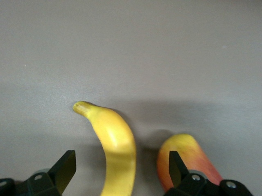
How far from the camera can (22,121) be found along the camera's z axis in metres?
0.209

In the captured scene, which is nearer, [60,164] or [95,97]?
[60,164]

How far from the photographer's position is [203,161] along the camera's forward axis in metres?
0.169

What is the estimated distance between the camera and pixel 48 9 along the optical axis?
218 millimetres

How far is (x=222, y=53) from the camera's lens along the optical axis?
0.222 meters

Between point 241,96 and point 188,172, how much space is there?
16.4cm

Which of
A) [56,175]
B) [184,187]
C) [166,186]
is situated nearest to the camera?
[184,187]

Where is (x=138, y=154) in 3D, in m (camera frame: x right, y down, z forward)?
(0.008, 0.074, 0.212)

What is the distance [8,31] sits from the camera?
21.5 centimetres

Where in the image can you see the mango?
(185, 159)

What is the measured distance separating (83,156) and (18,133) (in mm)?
91

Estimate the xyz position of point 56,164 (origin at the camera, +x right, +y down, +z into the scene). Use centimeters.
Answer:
(-5.8, 5.0, 12.2)

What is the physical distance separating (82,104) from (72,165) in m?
0.083

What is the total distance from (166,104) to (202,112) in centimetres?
5.2

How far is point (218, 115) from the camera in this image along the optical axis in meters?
0.217

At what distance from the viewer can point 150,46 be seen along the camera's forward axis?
220 mm

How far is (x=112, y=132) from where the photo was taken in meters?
0.179

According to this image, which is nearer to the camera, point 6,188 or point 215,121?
point 6,188
